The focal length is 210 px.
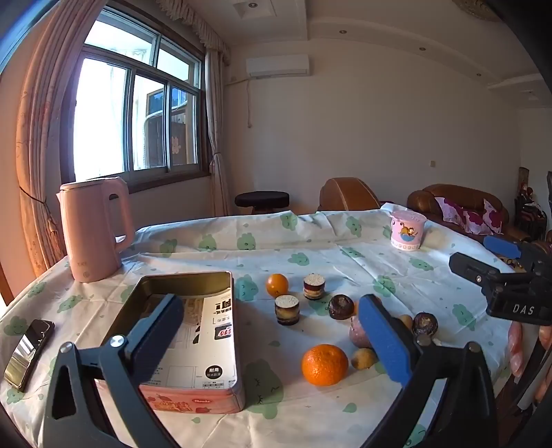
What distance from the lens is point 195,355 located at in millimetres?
205

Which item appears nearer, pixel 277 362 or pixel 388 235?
pixel 277 362

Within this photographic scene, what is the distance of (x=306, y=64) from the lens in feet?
6.25

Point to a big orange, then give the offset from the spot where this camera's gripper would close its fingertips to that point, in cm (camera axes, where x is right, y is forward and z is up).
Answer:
(324, 364), offset (5.0, 3.1, -8.1)

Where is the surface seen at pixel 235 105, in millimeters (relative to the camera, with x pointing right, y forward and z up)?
(-444, 2335, 1696)

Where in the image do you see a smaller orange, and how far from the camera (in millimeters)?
(277, 284), 312 millimeters

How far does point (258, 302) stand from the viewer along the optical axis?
0.31 metres

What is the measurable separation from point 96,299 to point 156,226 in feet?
0.89

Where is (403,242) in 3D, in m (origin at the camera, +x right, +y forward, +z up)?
(0.337, 0.455, -0.016)

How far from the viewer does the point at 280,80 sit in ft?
7.01

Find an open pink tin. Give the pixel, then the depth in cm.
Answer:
[193, 401], 12.5 cm

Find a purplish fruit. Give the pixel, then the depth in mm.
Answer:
[357, 334], 197 mm

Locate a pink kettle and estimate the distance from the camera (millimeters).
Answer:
(95, 227), 333 millimeters

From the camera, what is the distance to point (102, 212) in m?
0.35

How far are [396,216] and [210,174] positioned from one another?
2.24 m

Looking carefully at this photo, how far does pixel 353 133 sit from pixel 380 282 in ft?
8.05

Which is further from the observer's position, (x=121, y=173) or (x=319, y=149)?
(x=319, y=149)

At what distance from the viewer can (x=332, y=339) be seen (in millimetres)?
228

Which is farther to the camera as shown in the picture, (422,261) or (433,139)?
(433,139)

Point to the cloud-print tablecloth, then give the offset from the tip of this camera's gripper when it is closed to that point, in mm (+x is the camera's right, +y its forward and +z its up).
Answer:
[311, 248], offset (97, 360, 5)

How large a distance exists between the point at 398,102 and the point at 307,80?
121.6cm

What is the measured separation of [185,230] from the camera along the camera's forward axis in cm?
49.2

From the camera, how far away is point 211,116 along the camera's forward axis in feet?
6.72
